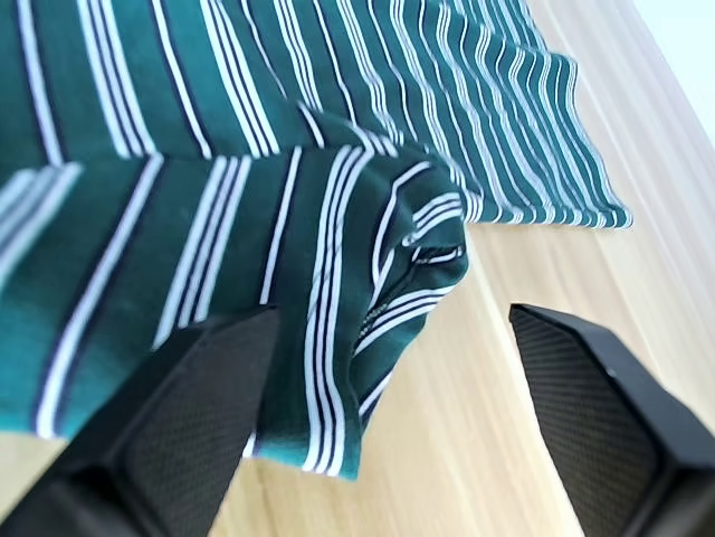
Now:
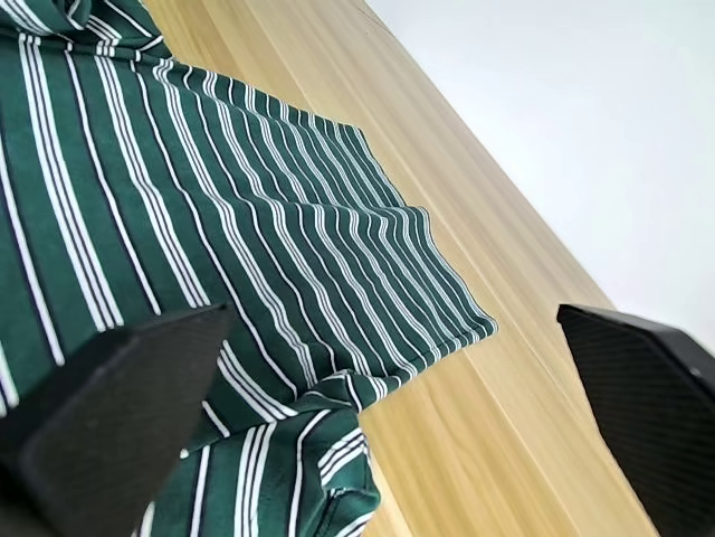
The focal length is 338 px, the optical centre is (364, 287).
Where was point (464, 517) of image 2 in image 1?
hidden
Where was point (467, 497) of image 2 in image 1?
hidden
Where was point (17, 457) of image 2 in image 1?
on the gripper
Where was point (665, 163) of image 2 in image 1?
out of view
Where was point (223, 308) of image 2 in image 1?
on the gripper
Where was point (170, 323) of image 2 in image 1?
on the gripper
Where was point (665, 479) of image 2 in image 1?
on the gripper
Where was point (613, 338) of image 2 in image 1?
on the gripper
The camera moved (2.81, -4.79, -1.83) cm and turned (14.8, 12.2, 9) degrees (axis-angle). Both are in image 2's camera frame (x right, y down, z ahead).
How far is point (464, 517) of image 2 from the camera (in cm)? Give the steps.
Match in image 1: hidden, so can't triangulate
Estimated depth ≈ 21.1 cm
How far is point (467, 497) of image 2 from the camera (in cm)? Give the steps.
Match in image 1: hidden, so can't triangulate
Estimated depth ≈ 22.2 cm
